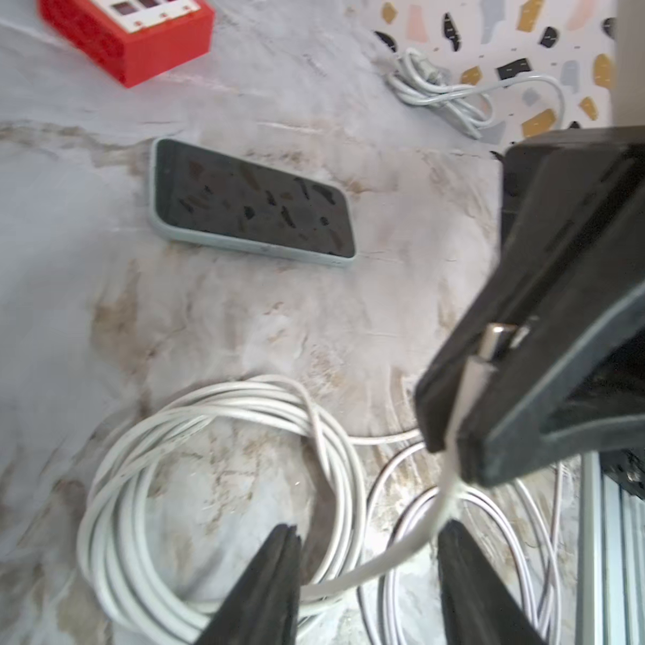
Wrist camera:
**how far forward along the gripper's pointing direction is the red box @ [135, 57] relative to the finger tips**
24.2 centimetres

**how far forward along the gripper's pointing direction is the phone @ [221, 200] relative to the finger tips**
19.9 centimetres

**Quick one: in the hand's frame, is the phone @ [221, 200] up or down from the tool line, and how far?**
5.4 centimetres up

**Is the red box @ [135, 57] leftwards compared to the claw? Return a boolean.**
true

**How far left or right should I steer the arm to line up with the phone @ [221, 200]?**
10.3 centimetres to the left

